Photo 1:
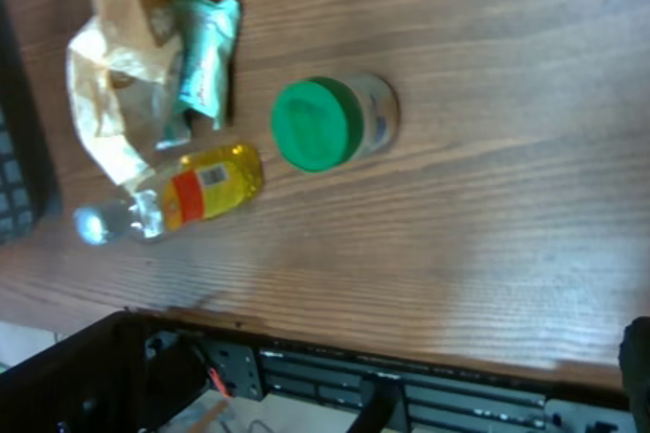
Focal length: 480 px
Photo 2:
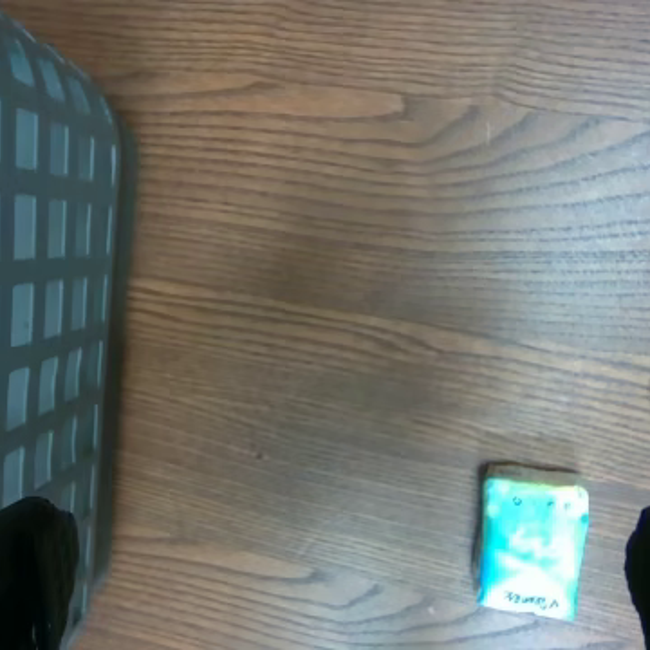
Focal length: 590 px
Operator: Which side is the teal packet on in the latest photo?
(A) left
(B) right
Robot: B
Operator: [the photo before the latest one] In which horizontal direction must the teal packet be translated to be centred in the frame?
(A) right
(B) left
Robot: A
